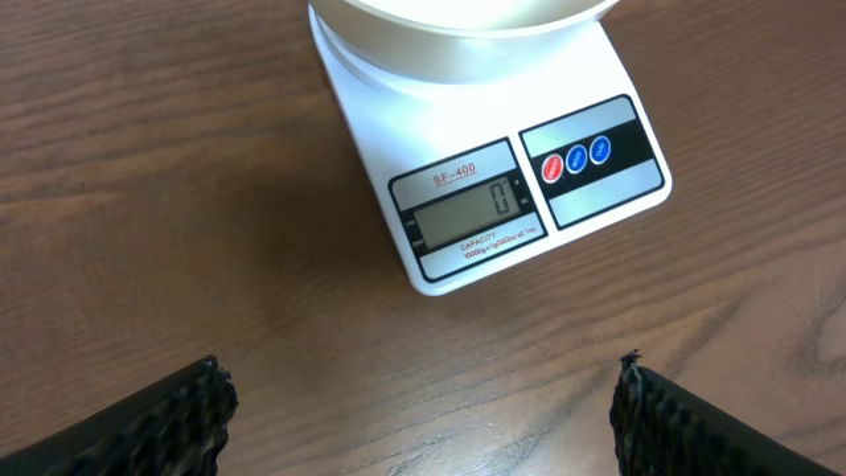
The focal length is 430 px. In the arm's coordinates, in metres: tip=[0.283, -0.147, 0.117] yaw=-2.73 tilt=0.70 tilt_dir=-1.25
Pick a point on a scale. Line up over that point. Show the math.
Scale: pixel (516, 160)
Spot straight below the gripper: (405, 363)
Gap right in the picture ≈ 0.054 m
Gap up in the picture ≈ 0.102 m
Picture right, in the arm's axes = (cos(yaw), sin(yaw)) = (cos(-2.73), sin(-2.73)) = (-0.916, -0.400)
Picture up, in the arm's axes = (-sin(yaw), cos(yaw)) = (0.400, -0.916)
Move = gap right · picture right + gap up · picture up = 0.054 · (-0.916, -0.400) + 0.102 · (0.400, -0.916) = (-0.009, -0.115) m
New position = tip + move = (0.283, -0.147) + (-0.009, -0.115) = (0.274, -0.262) m
Length of the move = √((-0.009)² + (-0.115)²) = 0.115 m
Lined up before the move (within 0.02 m)? 0.115 ≥ 0.02, so no
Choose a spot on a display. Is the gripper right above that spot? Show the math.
Display: pixel (483, 205)
Spot straight below the gripper: (405, 363)
Gap right in the picture ≈ 0.037 m
Gap up in the picture ≈ 0.078 m
Picture right, in the arm's axes = (cos(yaw), sin(yaw)) = (cos(-2.73), sin(-2.73)) = (-0.916, -0.400)
Picture up, in the arm's axes = (-sin(yaw), cos(yaw)) = (0.400, -0.916)
Move = gap right · picture right + gap up · picture up = 0.037 · (-0.916, -0.400) + 0.078 · (0.400, -0.916) = (-0.003, -0.086) m
New position = tip + move = (0.283, -0.147) + (-0.003, -0.086) = (0.280, -0.233) m
Length of the move = √((-0.003)² + (-0.086)²) = 0.086 m
Lined up (within 0.02 m)? 0.086 ≥ 0.02, so no
